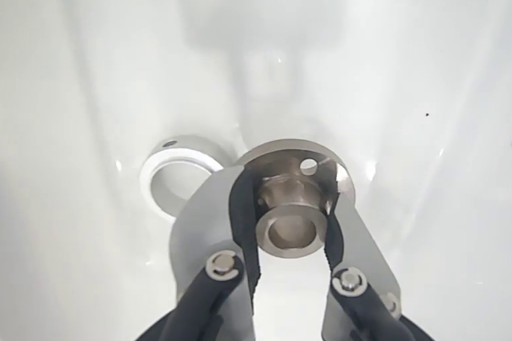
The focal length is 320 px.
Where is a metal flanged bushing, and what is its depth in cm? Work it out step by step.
Location: (297, 177)
Edges: (287, 140), (314, 251)
Apparent span = √((314 − 287)² + (251 − 140)²) = 114 px
Actual span ≈ 4.9 cm
Distance = focal length × actual span / apparent span = 320 × 4.9 / 114 = 13.8 cm
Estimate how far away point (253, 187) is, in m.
0.131
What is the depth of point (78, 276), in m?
0.223
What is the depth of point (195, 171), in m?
0.171
